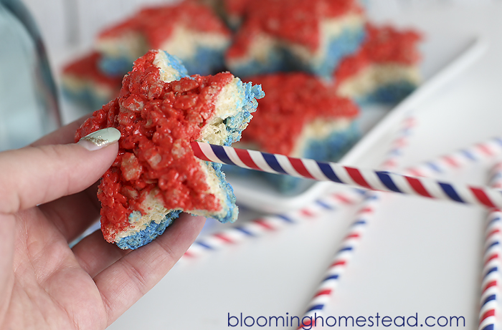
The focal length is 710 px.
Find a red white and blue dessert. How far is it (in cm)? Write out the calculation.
Position in the image: (167, 147)
Opposite edges: (124, 248), (199, 76)
Apparent size = √((199 − 124)² + (248 − 76)²) = 188 px
True size ≈ 7.6 cm
Distance from the camera = focal length × true size ÷ apparent size = 710 × 7.6 ÷ 188 = 28.7 cm
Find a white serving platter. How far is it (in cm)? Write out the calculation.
Position in the image: (371, 124)
Opposite edges: (252, 208), (482, 39)
Apparent size = √((482 − 252)² + (208 − 39)²) = 285 px
True size ≈ 18.9 cm
Distance from the camera = focal length × true size ÷ apparent size = 710 × 18.9 ÷ 285 = 47.1 cm
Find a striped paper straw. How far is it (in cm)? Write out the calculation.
Position in the image: (355, 230)
Opposite edges: (300, 328), (414, 118)
Apparent size = √((414 − 300)² + (328 − 118)²) = 239 px
True size ≈ 12.8 cm
Distance from the camera = focal length × true size ÷ apparent size = 710 × 12.8 ÷ 239 = 38.0 cm
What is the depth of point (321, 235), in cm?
39.1
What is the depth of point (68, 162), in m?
0.280
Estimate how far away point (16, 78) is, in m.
0.419
